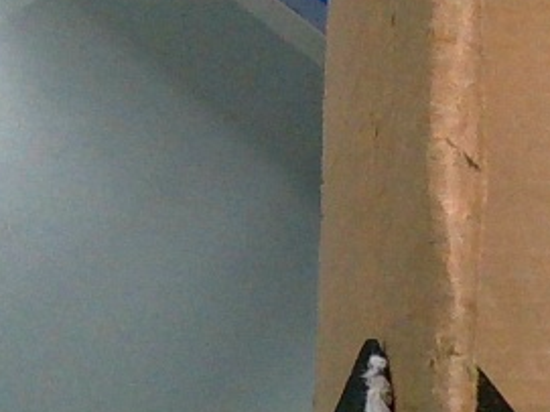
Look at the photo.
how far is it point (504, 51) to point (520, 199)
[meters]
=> It's about 0.054 m.
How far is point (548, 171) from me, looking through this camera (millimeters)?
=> Estimated at 266 mm.
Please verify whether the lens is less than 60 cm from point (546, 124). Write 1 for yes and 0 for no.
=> 1
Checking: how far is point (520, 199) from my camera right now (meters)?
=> About 0.264 m from the camera.
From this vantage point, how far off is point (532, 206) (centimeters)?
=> Its depth is about 26.3 cm.
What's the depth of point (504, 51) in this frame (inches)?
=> Somewhere near 11.0 in.
